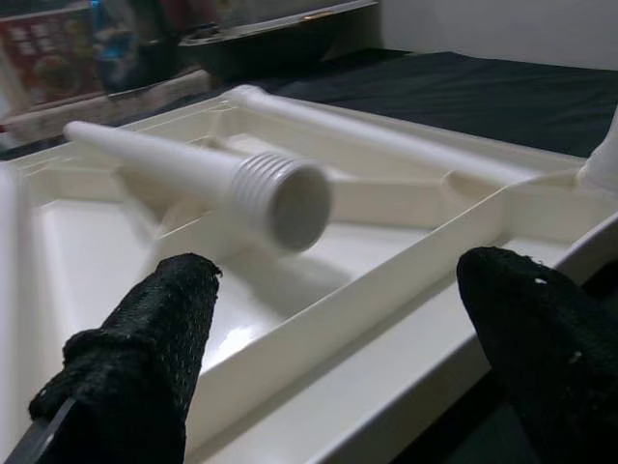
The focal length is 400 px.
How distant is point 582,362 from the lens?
61mm

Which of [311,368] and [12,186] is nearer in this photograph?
[311,368]

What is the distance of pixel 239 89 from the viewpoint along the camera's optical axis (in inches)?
18.64

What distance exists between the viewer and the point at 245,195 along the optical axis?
17.0 cm

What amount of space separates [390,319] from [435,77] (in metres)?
0.47

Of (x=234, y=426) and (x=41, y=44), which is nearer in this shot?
(x=234, y=426)

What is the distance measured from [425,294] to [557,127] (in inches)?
10.33

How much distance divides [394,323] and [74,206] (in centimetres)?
29.0

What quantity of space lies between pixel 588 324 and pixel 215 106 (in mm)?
449

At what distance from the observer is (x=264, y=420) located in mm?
128

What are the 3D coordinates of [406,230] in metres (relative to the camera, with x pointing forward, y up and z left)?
(0.222, 0.001, -0.052)

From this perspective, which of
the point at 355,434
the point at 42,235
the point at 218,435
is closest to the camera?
the point at 355,434

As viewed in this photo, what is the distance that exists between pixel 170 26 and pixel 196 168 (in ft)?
3.16

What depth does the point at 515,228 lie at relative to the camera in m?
0.19

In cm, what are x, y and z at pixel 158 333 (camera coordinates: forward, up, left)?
(6.5, -1.7, 2.6)

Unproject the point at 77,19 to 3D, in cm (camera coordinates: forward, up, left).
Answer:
(87.2, 47.9, 53.1)

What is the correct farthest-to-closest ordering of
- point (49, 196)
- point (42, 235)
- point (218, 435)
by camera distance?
point (49, 196)
point (42, 235)
point (218, 435)

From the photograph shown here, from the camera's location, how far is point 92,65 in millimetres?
910

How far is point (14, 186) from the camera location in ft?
1.03

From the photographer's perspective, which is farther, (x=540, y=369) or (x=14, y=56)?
(x=14, y=56)

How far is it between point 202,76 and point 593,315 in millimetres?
1053

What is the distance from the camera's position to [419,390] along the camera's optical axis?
0.364 ft

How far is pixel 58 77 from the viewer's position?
90.0 cm
